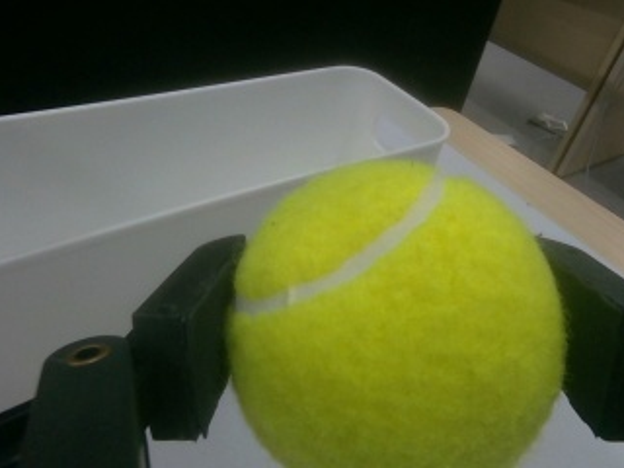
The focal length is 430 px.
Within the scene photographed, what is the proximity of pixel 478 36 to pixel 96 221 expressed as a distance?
1.182 metres

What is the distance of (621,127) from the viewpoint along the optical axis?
1527 millimetres

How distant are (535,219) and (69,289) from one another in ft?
1.043

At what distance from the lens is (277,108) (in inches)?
10.34

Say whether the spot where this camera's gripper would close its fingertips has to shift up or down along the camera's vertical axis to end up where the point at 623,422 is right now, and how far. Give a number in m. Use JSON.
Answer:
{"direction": "down", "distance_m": 0.026}

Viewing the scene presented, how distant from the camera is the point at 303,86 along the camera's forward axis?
0.263 meters

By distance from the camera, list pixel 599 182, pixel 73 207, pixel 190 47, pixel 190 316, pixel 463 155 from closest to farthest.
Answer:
pixel 190 316 → pixel 73 207 → pixel 463 155 → pixel 190 47 → pixel 599 182

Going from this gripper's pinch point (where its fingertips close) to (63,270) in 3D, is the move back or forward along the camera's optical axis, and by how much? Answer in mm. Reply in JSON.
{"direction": "forward", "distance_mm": 43}

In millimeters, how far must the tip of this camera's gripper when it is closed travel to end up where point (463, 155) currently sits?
358

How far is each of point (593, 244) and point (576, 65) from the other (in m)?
1.373

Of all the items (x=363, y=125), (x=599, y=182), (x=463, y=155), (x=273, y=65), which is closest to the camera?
(x=363, y=125)

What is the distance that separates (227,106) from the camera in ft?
0.803

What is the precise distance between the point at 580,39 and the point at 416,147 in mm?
1540

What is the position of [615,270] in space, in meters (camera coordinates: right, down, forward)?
(0.239, 0.029, 0.314)

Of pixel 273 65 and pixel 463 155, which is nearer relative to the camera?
pixel 463 155

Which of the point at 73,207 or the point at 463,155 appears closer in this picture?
the point at 73,207

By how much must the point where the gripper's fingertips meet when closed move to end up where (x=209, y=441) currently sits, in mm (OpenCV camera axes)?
(-64, 88, 85)

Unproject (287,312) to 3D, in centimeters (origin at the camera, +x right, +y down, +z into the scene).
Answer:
(-0.3, 1.1, 5.9)

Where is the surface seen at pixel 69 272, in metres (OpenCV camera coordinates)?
(-0.085, 0.013, 0.156)

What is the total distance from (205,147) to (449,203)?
0.702ft

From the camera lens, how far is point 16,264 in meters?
0.143

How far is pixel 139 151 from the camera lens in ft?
0.767

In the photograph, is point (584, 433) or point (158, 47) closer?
point (584, 433)

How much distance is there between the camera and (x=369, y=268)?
0.057 m

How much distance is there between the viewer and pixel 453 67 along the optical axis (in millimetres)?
1217

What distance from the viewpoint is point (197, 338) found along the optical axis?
61 millimetres

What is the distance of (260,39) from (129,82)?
343mm
